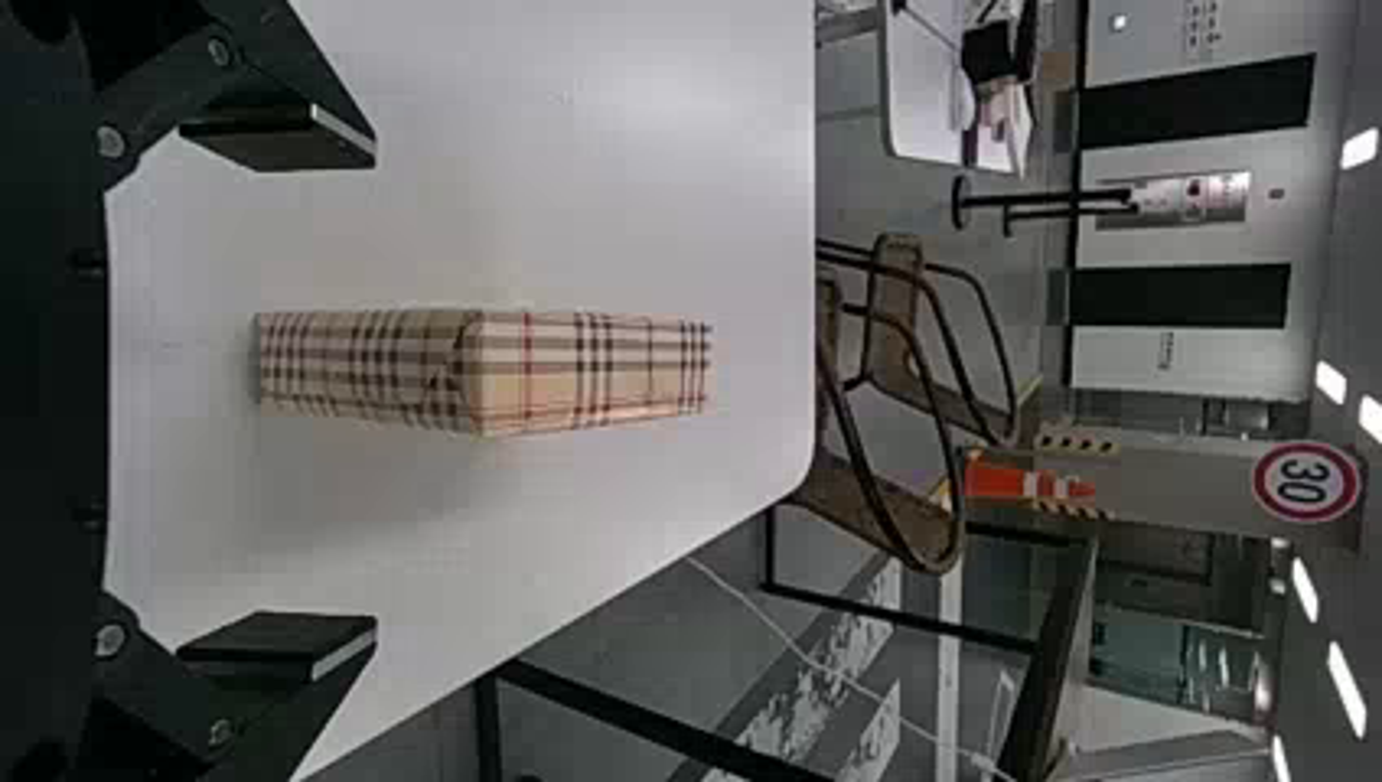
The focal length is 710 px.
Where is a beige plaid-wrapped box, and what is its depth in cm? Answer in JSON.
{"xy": [487, 373], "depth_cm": 16.3}
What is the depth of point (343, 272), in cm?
23.6
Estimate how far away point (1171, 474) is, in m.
6.743
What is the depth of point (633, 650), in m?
1.739
